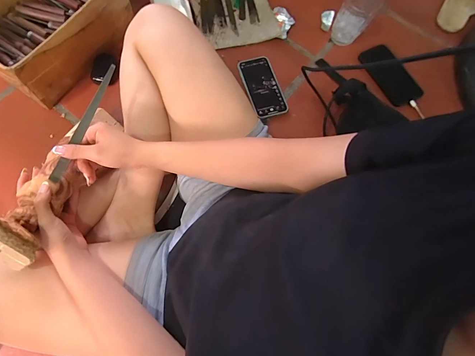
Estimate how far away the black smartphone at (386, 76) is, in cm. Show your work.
Edge pixels: (367, 49), (409, 104)
Real size parallel to the image plane ~ 17.0 cm
Apparent size = sqrt((409 - 367)**2 + (104 - 49)**2) = 69 px
Focal length ~ 280 px
Depth = focal length * real size / apparent size = 280 * 17.0 / 69 = 69.0 cm
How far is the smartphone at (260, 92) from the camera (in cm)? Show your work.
Edge pixels: (250, 59), (274, 116)
Real size parallel to the image plane ~ 14.7 cm
Apparent size = sqrt((274 - 250)**2 + (116 - 59)**2) = 62 px
Depth = focal length * real size / apparent size = 280 * 14.7 / 62 = 66.4 cm
